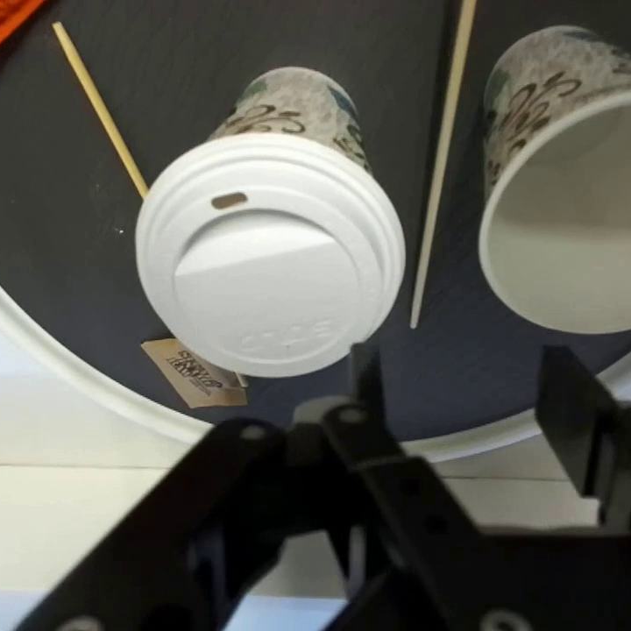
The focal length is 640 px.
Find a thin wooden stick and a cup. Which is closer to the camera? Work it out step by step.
Thin wooden stick: pixel (464, 27), depth ≈ 27.7 cm
Cup: pixel (269, 235), depth ≈ 20.3 cm
Compare the depths: 20.3 < 27.7
Closer: cup
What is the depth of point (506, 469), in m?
0.51
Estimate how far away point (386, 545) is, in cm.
8.8
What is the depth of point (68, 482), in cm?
51.8
